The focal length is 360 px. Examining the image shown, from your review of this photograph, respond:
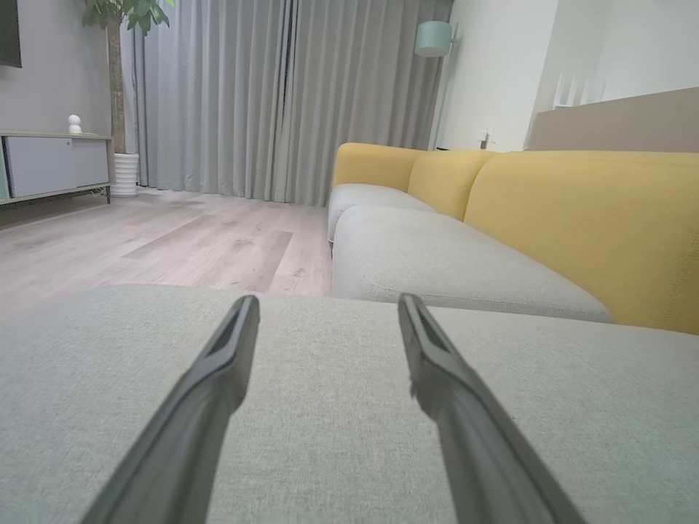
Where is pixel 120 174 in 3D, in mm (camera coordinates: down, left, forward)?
(-722, 1874, 2804)

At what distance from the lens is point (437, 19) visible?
11.075ft

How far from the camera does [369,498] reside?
211 millimetres

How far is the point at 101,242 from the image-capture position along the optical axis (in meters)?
1.730

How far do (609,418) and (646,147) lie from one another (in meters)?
1.225

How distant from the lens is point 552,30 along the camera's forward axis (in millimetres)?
1744

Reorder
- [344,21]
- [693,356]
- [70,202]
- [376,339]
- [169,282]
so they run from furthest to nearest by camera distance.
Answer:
[344,21]
[70,202]
[169,282]
[693,356]
[376,339]

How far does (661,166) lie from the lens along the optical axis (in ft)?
2.612

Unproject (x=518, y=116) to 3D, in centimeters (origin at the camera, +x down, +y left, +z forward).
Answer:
(-77.1, -89.4, 196.5)

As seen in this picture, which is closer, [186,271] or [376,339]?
[376,339]

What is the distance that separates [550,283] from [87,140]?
2758 millimetres

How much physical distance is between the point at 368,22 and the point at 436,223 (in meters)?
2.873

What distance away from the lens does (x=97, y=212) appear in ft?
7.519

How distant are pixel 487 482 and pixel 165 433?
2.28 inches

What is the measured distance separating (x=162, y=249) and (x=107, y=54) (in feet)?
6.962

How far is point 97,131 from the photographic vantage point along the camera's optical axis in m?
2.788

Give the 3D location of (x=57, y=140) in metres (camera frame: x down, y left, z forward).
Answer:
(-0.727, 1.722, 1.980)

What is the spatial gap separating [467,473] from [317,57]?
3.870 metres

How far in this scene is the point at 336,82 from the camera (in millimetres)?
3457

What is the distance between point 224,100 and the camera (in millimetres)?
3435

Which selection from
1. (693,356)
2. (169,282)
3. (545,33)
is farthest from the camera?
(545,33)

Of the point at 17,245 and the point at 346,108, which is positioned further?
the point at 346,108

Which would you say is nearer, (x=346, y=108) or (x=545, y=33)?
(x=545, y=33)
